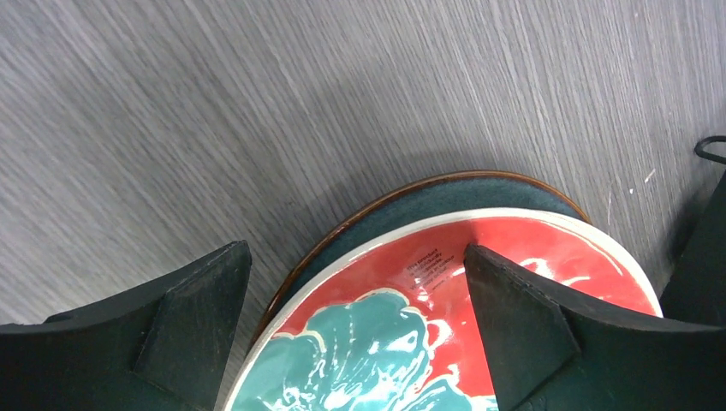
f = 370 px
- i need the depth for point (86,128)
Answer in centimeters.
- 13.2 cm
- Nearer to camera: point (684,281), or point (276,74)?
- point (276,74)
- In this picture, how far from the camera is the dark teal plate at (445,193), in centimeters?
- 15.1 cm
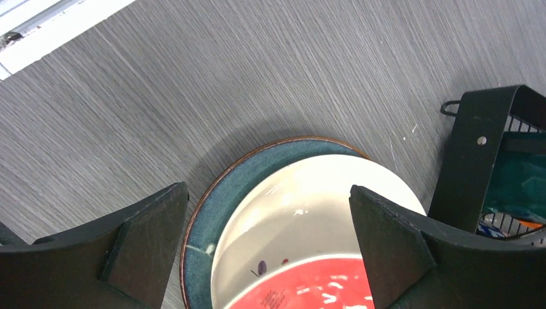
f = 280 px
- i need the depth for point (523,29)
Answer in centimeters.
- 35.0 cm
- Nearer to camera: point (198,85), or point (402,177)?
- point (198,85)
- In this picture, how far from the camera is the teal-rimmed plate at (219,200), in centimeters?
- 21.7 cm
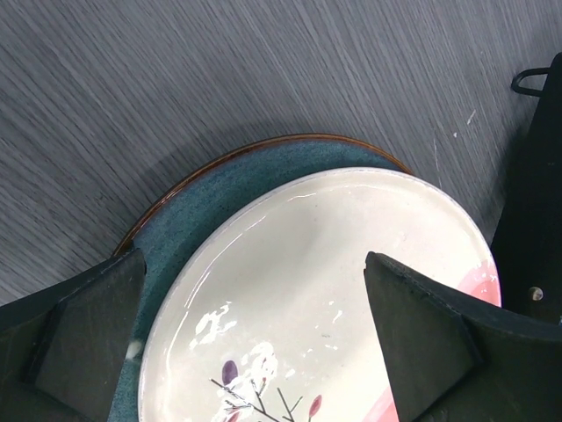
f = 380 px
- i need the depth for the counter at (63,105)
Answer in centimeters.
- 14.6 cm
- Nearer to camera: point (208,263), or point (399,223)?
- point (208,263)
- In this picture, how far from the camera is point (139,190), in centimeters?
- 16.7 cm
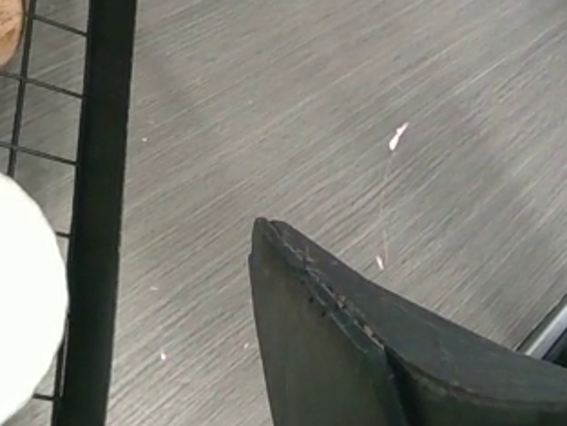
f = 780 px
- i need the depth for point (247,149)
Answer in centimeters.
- 45.2 cm
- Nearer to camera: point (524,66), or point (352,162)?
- point (352,162)
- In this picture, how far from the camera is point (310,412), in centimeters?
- 10.9 cm
